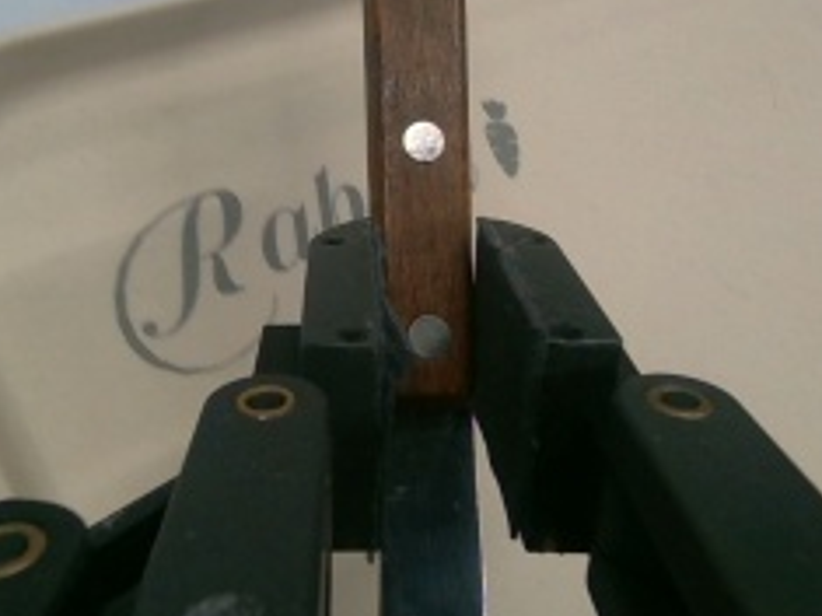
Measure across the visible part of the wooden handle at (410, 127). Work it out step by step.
Actual span: about 1.3 cm
Opposite edges: (367, 129), (465, 126)
Span in pixels = sqrt((465 - 367)^2 + (129 - 126)^2) = 98 px
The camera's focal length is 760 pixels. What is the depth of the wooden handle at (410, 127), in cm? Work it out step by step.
Distance = focal length * actual span / span in pixels = 760 * 1.3 / 98 = 10.1 cm
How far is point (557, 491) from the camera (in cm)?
8.0
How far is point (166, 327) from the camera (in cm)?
13.4
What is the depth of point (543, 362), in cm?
7.7
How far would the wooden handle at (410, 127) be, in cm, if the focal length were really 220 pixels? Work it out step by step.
Distance = focal length * actual span / span in pixels = 220 * 1.3 / 98 = 2.9 cm
